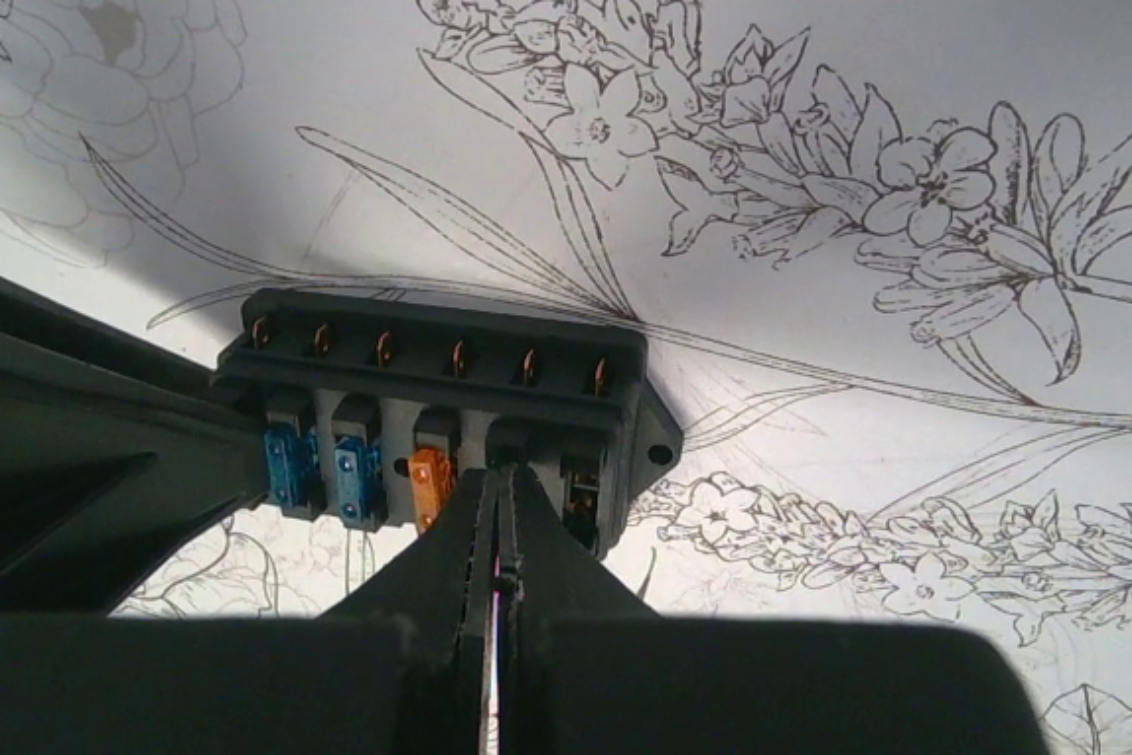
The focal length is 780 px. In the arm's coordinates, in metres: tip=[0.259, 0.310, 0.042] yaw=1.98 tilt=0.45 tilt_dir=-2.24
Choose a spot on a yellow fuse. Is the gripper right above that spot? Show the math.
Yellow fuse: at (432, 474)
Going straight down, the gripper lands at: (493, 448)
Gap right in the image ≈ -0.011 m
Gap up in the image ≈ -0.004 m
Image right, in the arm's axes = (cos(yaw), sin(yaw)) = (cos(1.98), sin(1.98)) = (-0.398, 0.917)
Image up, in the arm's axes = (-sin(yaw), cos(yaw)) = (-0.917, -0.398)
Move = gap right × image right + gap up × image up = -0.011 × (-0.398, 0.917) + (-0.004) × (-0.917, -0.398) = (0.008, -0.008) m
Target = tip + move = (0.259, 0.310) + (0.008, -0.008) = (0.267, 0.302) m
Length of the move = √(0.008² + (-0.008)²) = 0.011 m
Lined up (within 0.02 m)? 0.011 < 0.02, so yes
